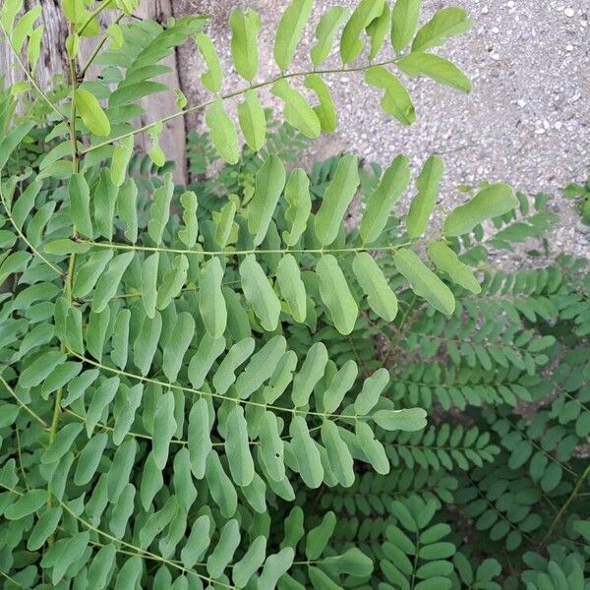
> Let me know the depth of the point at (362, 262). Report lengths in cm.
46.9 cm
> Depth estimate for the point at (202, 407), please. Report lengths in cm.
51.7 cm
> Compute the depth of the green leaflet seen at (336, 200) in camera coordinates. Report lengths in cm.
47.5 cm
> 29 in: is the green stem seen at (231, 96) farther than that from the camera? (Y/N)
N
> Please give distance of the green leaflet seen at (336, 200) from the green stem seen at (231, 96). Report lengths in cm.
6.7 cm
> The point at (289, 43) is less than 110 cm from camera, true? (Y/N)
Y
